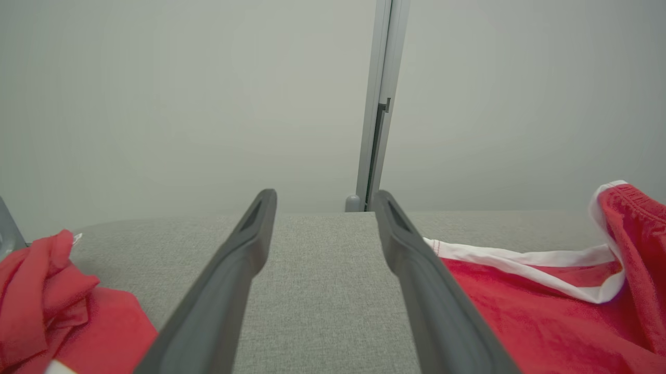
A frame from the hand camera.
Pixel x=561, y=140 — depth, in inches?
26 inches.
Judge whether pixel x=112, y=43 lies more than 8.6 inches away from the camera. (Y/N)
Y.
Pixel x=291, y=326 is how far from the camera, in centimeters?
21 centimeters.
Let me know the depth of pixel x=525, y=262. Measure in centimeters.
27 centimeters.
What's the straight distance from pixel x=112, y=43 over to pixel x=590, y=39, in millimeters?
1059 millimeters.
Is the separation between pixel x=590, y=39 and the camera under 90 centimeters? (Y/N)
Y.
